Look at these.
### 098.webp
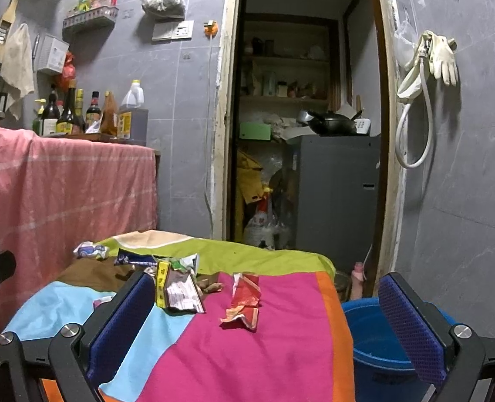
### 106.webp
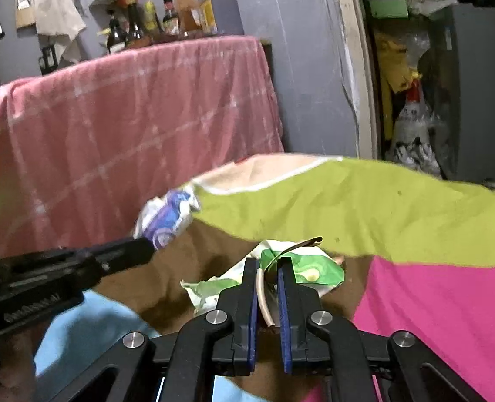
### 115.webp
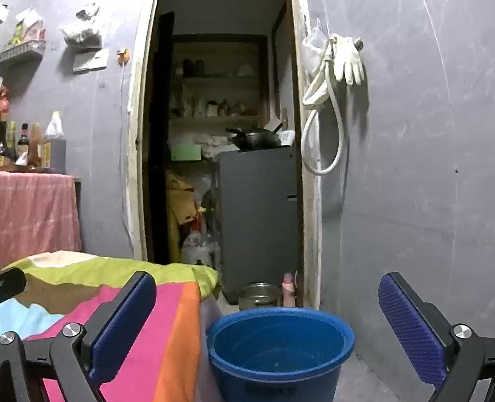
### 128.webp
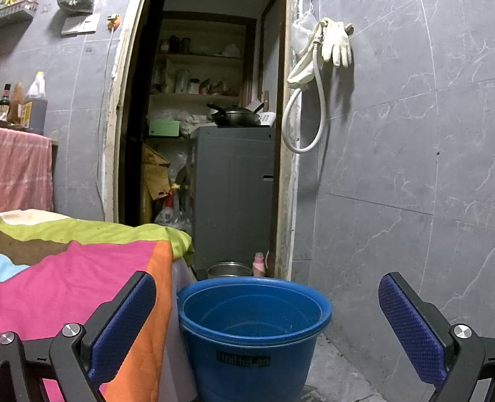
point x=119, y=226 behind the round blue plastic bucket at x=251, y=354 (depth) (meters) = 0.23
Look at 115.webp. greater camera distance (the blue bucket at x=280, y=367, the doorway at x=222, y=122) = doorway
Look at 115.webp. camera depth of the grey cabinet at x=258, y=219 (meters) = 1.42
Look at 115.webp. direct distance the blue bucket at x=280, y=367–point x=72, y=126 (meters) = 1.12
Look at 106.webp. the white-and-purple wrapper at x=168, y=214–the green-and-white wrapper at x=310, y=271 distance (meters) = 0.10
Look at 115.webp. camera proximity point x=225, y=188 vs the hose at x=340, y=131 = hose at x=340, y=131
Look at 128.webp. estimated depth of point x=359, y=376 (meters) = 0.71
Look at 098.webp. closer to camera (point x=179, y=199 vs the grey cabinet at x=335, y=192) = point x=179, y=199
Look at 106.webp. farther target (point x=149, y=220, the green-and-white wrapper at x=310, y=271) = point x=149, y=220
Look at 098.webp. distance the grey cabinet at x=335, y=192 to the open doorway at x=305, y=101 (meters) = 1.15
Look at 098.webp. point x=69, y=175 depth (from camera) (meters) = 0.45
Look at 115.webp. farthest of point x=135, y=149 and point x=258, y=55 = point x=258, y=55
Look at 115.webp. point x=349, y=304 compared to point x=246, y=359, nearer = point x=246, y=359
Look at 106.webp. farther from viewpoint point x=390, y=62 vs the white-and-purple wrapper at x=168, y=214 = point x=390, y=62
